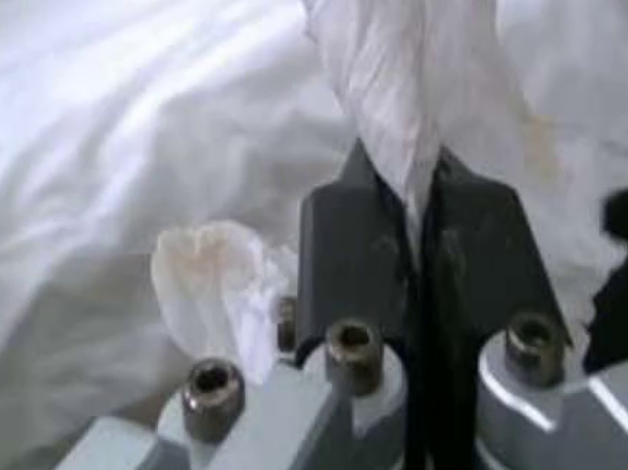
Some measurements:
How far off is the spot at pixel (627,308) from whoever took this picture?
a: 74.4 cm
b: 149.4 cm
a
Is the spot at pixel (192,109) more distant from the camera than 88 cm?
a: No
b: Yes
a
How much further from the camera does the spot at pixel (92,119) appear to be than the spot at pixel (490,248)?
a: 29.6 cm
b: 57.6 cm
b
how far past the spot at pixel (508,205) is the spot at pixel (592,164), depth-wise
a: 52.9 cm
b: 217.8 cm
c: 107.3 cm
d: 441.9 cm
a
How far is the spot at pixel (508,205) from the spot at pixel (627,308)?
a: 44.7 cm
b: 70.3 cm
b
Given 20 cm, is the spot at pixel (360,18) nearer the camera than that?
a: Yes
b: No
a
